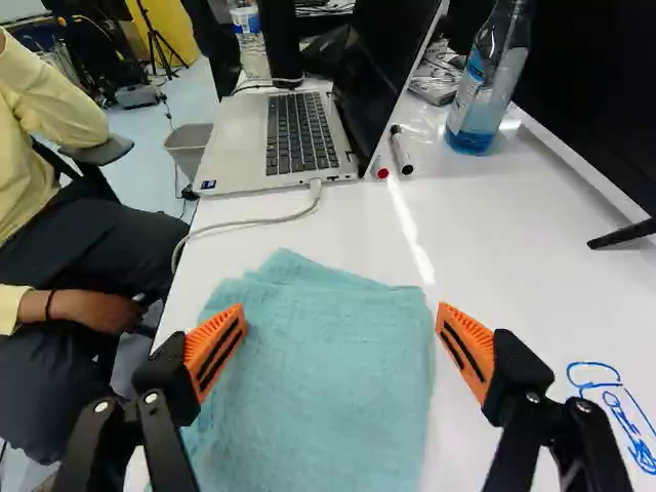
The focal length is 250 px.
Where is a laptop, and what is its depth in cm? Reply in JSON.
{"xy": [281, 138], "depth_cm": 39.2}
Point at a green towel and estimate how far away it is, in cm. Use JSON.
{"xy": [318, 405], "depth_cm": 16.4}
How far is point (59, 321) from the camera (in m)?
0.446
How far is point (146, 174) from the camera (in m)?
1.718
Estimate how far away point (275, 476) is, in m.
0.141
